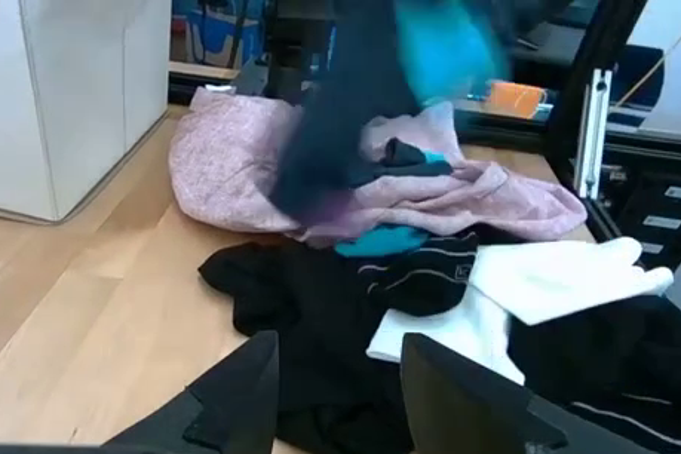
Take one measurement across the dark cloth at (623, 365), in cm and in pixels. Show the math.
True size ≈ 7.1 cm
Endpoints: (607, 409), (650, 297)
Size in the image = √((650 − 607)² + (409 − 297)²) = 120 px
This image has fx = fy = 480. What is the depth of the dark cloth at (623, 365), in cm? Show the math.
Depth = focal length × true size / size in the image = 480 × 7.1 / 120 = 28.4 cm
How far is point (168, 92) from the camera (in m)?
0.677
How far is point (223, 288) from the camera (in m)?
0.369
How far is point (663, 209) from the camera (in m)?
0.653
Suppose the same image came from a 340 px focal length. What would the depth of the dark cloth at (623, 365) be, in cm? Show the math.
Depth = focal length × true size / size in the image = 340 × 7.1 / 120 = 20.1 cm
